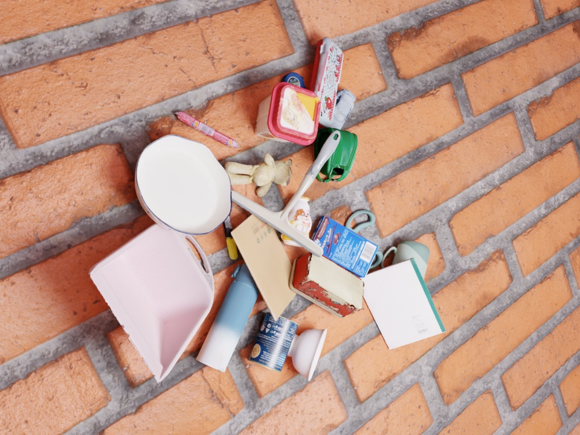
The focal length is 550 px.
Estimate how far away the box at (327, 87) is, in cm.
125.1
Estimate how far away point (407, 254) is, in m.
1.332
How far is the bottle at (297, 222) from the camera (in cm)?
122.2
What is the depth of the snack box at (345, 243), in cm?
128.7
